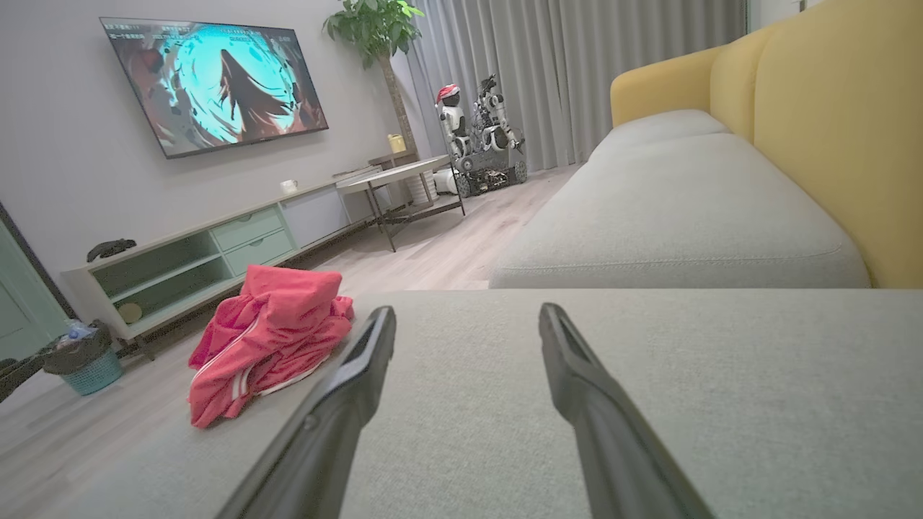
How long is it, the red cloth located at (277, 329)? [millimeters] 211 mm or so.
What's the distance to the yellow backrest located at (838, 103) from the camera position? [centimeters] Approximately 55.2 cm.
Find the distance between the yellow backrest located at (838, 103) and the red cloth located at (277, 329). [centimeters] About 90.9 cm apart.
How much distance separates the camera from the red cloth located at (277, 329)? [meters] I'd say 0.380 m.
